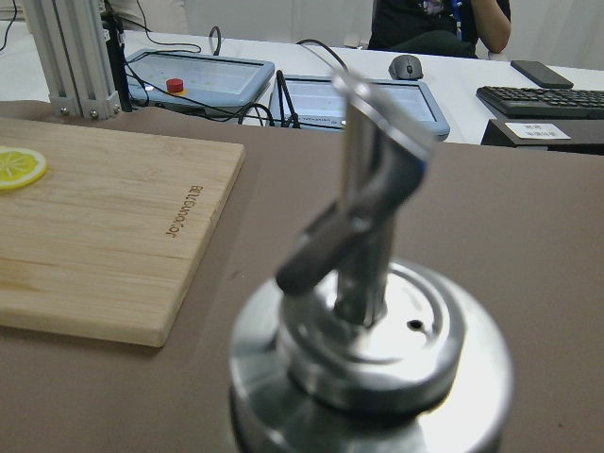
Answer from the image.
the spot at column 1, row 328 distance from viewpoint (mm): 274
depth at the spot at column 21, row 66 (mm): 890
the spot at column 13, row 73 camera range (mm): 857
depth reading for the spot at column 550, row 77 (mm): 1006
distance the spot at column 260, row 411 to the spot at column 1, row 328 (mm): 206
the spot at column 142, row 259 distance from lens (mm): 308
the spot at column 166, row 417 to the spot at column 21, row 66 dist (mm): 929
